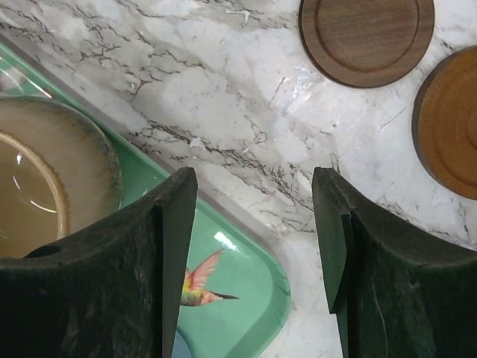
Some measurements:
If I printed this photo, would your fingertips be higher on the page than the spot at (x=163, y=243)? Yes.
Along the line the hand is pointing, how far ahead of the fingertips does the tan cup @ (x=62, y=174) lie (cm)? About 1.5 cm.
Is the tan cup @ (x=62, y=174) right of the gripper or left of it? Left.
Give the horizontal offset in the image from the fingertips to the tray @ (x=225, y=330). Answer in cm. From here, 2.8 cm left.
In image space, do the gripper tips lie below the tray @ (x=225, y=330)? No.
